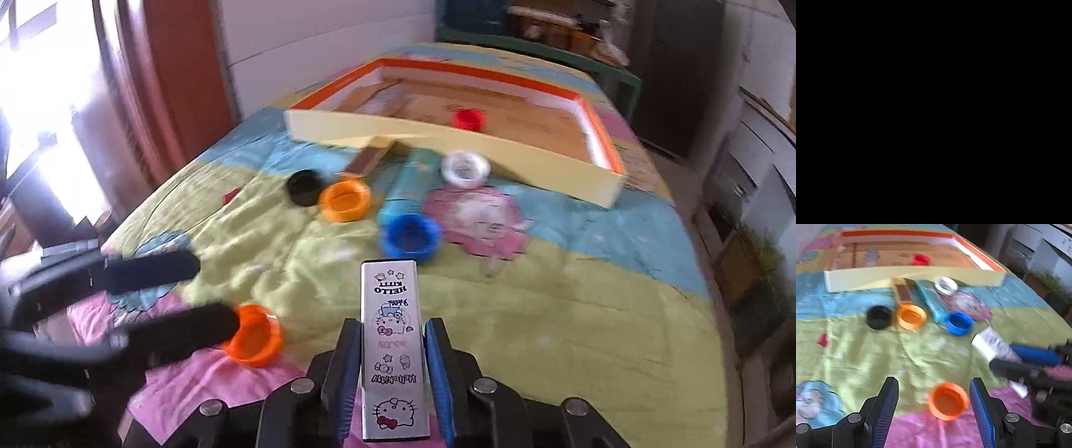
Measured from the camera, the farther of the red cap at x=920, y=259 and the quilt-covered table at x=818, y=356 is the red cap.
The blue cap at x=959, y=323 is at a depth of 22 cm.
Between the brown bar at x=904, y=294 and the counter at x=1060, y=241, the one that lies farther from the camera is the counter.
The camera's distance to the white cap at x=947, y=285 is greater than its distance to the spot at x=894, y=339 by 9 cm.
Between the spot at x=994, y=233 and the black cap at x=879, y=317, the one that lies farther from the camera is the spot at x=994, y=233.
